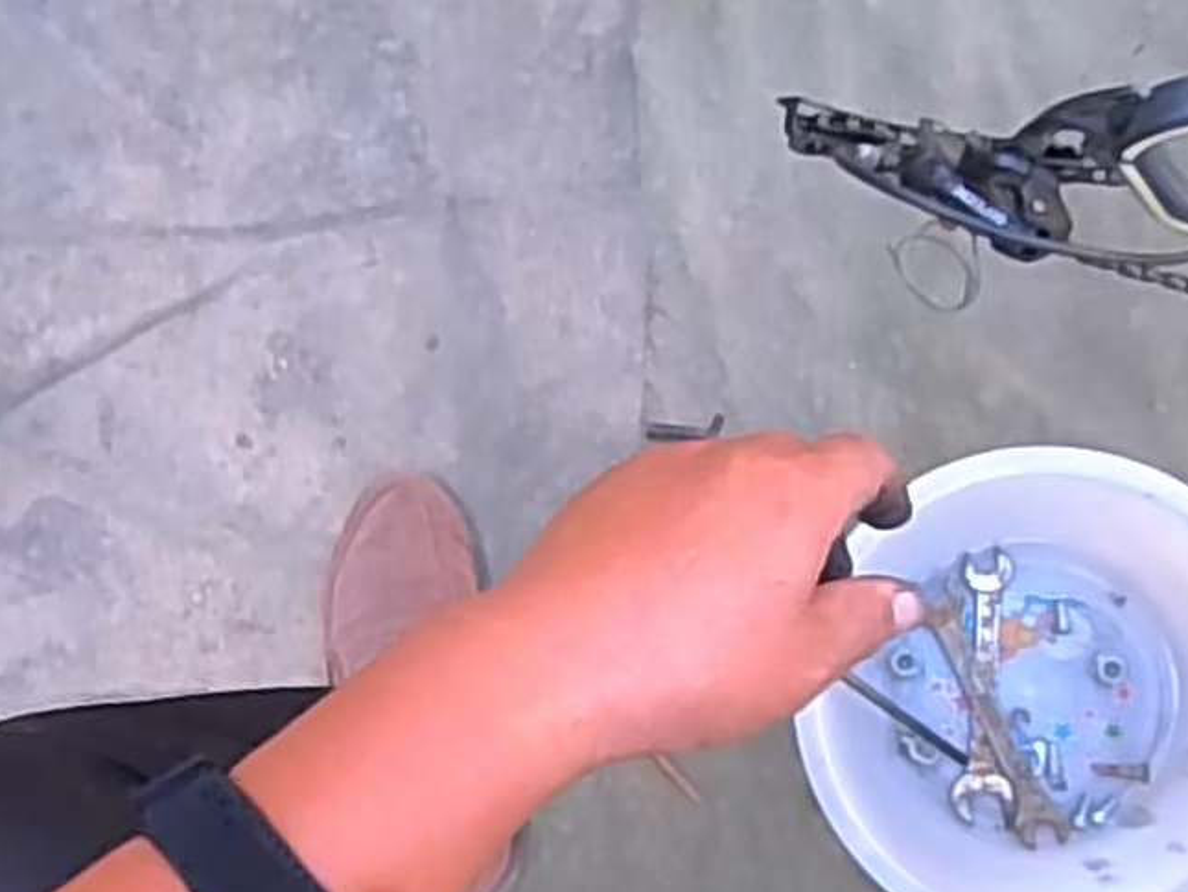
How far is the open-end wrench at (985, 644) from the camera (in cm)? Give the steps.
Opposite edges: (976, 551), (973, 824)
Actual size across the line of sight ≈ 15.4 cm
Size in pixels = √((976 - 973)² + (824 - 551)²) = 273 px
Focal length ≈ 1300 px
Depth = focal length × actual size / size in pixels = 1300 × 15.4 / 273 = 73.3 cm
